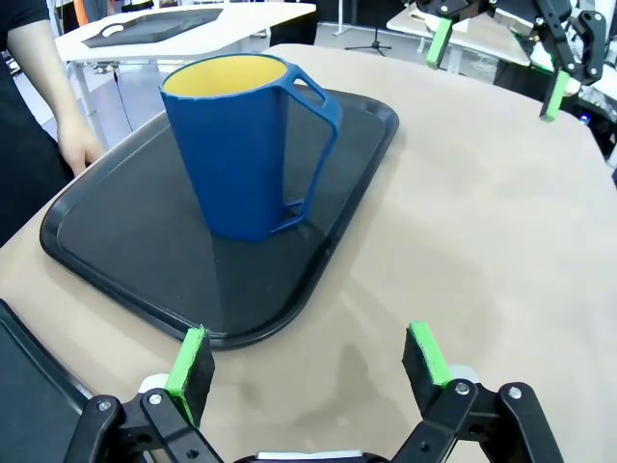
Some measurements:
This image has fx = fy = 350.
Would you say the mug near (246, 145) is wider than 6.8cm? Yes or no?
yes

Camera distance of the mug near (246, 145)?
about 0.188m

